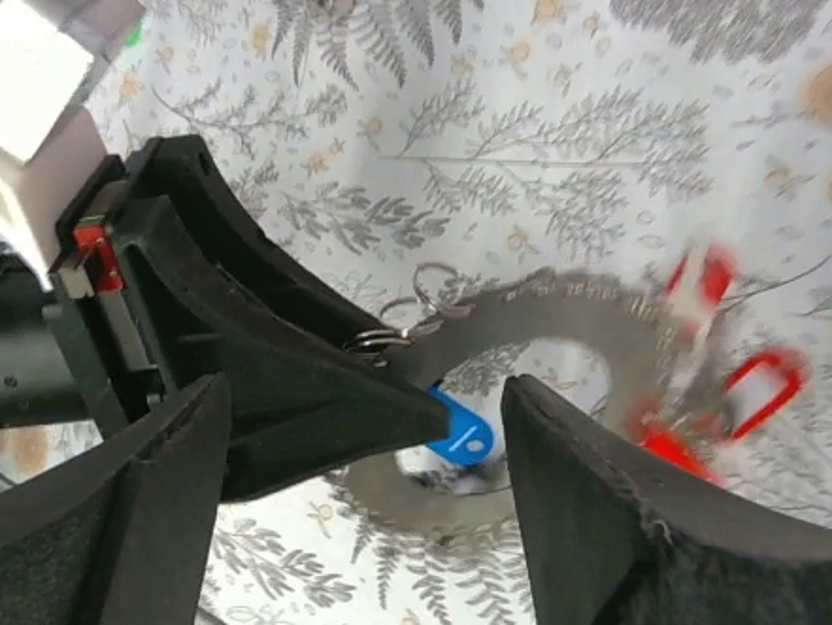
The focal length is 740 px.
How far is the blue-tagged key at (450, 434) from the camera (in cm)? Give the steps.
Actual span ≈ 2.1 cm
Edges: (437, 454), (468, 409)
Span in the image = sqrt((468 - 437)^2 + (454 - 409)^2) = 55 px
Distance = focal length * actual span / span in the image = 740 * 2.1 / 55 = 28.3 cm
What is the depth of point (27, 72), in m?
0.17
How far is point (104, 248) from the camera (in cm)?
19.1
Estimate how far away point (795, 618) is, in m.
0.05
